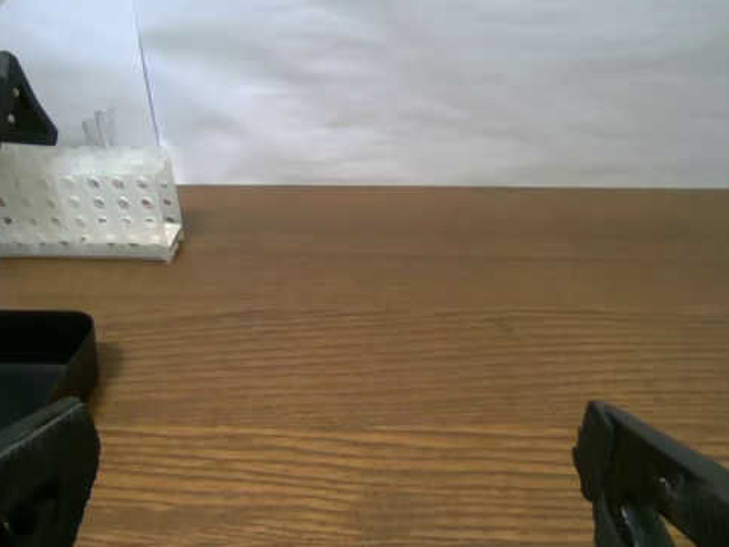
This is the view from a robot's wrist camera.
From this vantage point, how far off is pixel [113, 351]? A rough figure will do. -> Roughly 355 millimetres.
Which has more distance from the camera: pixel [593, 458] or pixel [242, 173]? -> It would be pixel [242, 173].
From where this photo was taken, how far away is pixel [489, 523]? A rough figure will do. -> About 262 millimetres.
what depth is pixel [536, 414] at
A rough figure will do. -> Somewhere near 328 millimetres.
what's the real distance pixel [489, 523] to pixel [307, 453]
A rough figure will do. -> About 106 millimetres.
